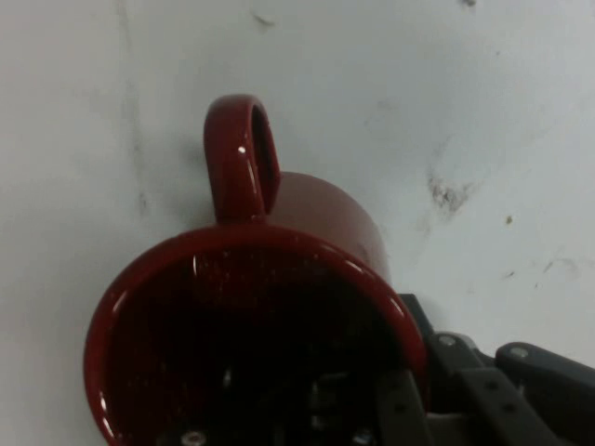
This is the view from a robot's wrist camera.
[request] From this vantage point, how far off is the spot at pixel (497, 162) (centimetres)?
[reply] 23.9 cm
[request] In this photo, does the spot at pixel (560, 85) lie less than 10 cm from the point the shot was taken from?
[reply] no
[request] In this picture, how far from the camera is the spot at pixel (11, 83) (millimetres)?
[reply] 266 mm
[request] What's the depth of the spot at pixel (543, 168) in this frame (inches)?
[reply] 9.3 in
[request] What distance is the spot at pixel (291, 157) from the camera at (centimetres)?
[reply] 25.2 cm
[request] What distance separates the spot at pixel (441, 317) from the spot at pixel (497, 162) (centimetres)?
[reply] 7.2 cm
